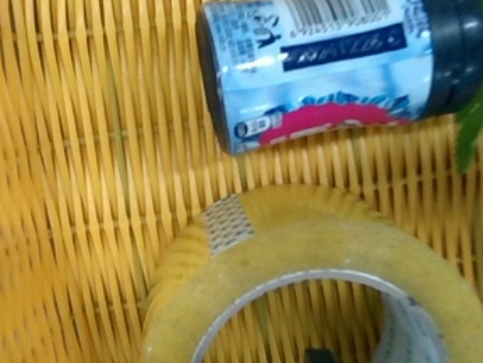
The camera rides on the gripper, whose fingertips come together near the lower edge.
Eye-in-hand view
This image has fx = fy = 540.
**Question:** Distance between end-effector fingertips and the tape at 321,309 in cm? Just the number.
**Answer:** 8.1

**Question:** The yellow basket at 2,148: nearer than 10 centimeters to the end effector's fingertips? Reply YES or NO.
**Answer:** YES

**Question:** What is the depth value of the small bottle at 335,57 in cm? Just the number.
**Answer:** 14.9

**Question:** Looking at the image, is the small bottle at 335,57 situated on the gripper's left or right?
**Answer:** right

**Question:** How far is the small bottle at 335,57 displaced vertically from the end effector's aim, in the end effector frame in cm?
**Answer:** up by 9.0

